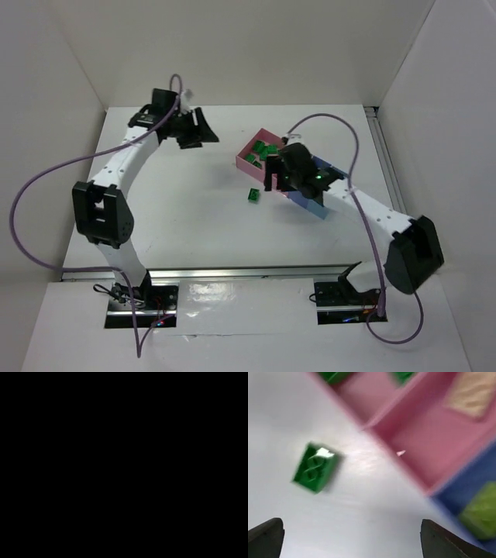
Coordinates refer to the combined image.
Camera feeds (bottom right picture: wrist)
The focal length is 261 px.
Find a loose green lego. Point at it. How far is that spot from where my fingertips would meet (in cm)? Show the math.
Where the fingertips would meet: at (350, 525), depth ≈ 14.9 cm
Loose green lego: at (315, 467), depth ≈ 27.4 cm
Ahead = object depth - fingertip depth = 27.4 - 14.9 = 12.5 cm
Right of the fingertips ≈ -4.2 cm
Down from the fingertips ≈ -4.5 cm
Total distance = sqrt(ahead^2 + right^2 + down^2) = sqrt(12.5^2 + (-4.2)^2 + (-4.5)^2) = 13.9 cm
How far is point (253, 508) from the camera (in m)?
0.316
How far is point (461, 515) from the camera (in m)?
0.249
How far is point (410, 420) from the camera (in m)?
0.265
